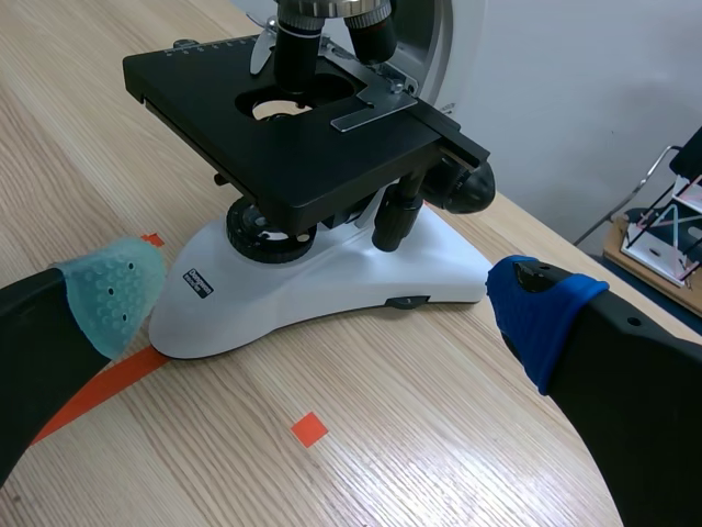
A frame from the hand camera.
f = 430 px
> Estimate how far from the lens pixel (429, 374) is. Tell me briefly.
The estimated depth of pixel (429, 374) from the camera is 0.365 m.
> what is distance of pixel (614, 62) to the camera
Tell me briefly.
Relative to the camera, pixel (614, 62) sits at a depth of 1.119 m.
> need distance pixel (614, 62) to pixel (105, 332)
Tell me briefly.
The distance from pixel (614, 62) to pixel (105, 332) is 1.372 m.
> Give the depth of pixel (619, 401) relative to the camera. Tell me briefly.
The z-distance from the camera to pixel (619, 401) is 0.076 m.
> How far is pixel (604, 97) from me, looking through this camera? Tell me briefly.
The distance from the camera to pixel (604, 97) is 1.176 m.
